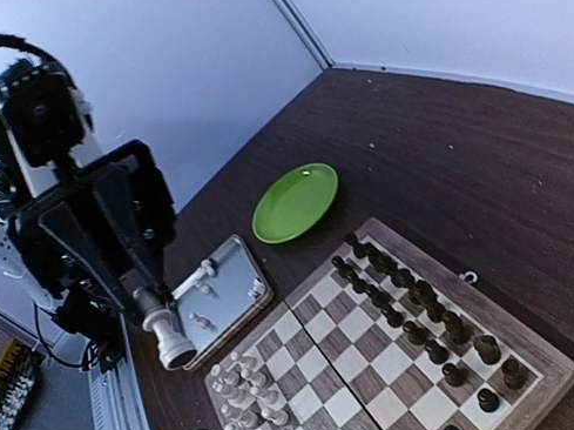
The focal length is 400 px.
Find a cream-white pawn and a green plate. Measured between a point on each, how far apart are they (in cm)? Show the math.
Cream-white pawn: pixel (255, 378), depth ≈ 39.8 cm
Green plate: pixel (302, 196), depth ≈ 60.5 cm
Gap across the image ≈ 21.3 cm
Depth gap = 60.5 - 39.8 = 20.7 cm
Total distance = sqrt(gap across the image^2 + depth gap^2) = sqrt(21.3^2 + 20.7^2) = 29.7 cm
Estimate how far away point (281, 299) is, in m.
0.503
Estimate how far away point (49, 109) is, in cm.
15.4
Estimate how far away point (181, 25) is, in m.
0.744
